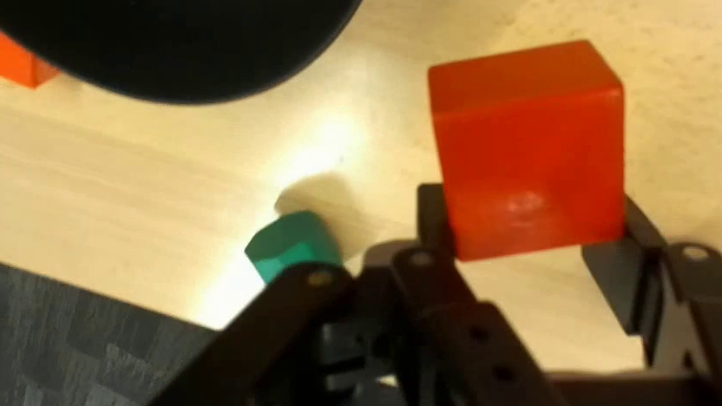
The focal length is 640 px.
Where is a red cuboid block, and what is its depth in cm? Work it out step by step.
Pixel: (530, 157)
Endpoints: (520, 51), (548, 249)
Apparent span = √((548 − 520)² + (249 − 51)²) = 200 px
Actual span ≈ 4.3 cm
Distance = focal length × actual span ÷ apparent span = 640 × 4.3 ÷ 200 = 13.8 cm
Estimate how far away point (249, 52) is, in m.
0.210
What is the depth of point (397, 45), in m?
0.257
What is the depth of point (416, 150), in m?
0.285
